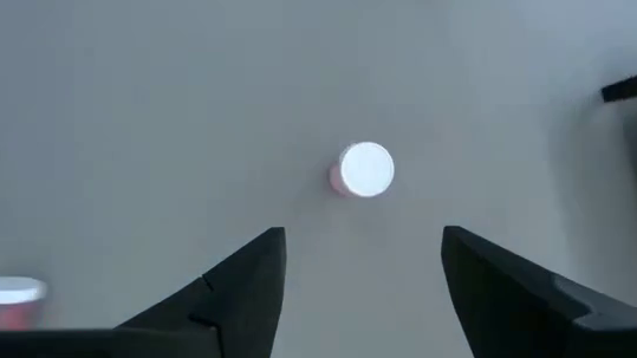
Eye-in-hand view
Along where the gripper points, the separation between its tips and the pink medicine bottle at pixel (364,169) is 7.9 centimeters.
